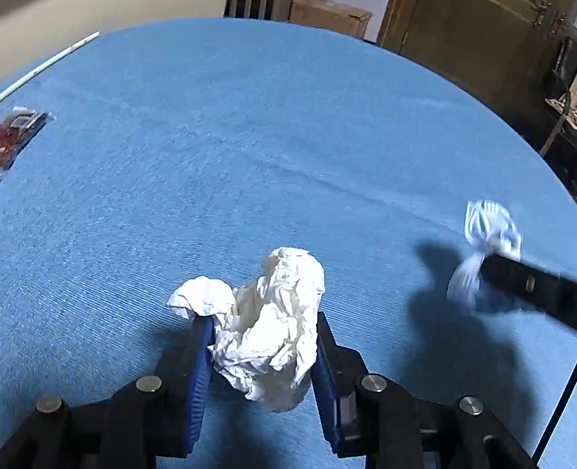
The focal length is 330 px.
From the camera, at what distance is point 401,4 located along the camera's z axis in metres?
1.811

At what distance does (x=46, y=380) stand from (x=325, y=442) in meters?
0.144

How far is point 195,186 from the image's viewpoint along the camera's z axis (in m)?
0.222

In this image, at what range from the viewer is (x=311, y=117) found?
0.308m

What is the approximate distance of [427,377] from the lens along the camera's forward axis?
166mm

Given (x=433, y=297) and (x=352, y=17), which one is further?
(x=352, y=17)

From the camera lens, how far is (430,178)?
28.4 centimetres

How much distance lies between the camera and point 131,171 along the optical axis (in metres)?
0.221

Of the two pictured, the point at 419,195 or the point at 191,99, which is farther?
the point at 191,99

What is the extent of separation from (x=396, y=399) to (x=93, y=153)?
0.860 feet

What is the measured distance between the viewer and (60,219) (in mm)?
183

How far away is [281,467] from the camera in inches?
4.94

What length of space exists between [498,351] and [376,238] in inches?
4.75

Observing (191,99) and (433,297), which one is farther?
(191,99)

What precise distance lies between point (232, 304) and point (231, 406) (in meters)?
0.066

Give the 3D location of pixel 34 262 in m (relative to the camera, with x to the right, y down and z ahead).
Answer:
(-0.155, 0.017, 0.160)

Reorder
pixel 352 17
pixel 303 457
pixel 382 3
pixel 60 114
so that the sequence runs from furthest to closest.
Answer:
pixel 382 3
pixel 352 17
pixel 60 114
pixel 303 457

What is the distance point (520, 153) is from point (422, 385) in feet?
1.323

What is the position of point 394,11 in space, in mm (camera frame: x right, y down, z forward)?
(789, -1559, 1861)

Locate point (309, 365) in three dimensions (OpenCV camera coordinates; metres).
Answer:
(0.007, 0.038, 0.091)

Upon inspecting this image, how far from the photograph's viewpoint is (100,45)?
372mm

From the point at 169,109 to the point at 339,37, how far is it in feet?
1.286

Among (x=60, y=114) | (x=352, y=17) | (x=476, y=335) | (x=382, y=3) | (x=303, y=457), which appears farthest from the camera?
(x=382, y=3)
